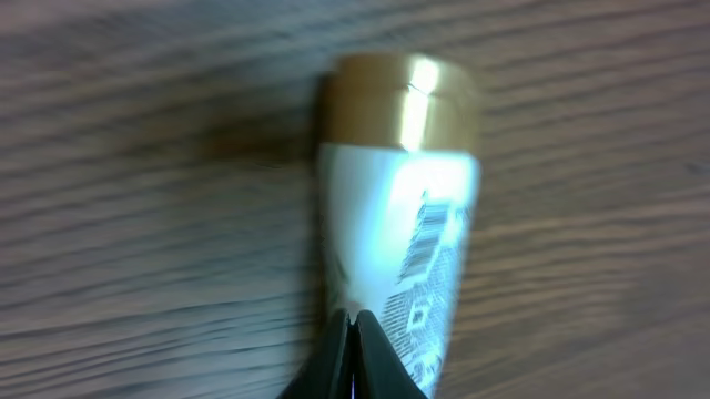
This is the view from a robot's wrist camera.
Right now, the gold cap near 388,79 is 8 cm from the gripper tips.
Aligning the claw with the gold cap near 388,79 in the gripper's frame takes 1 cm right and 6 cm up.
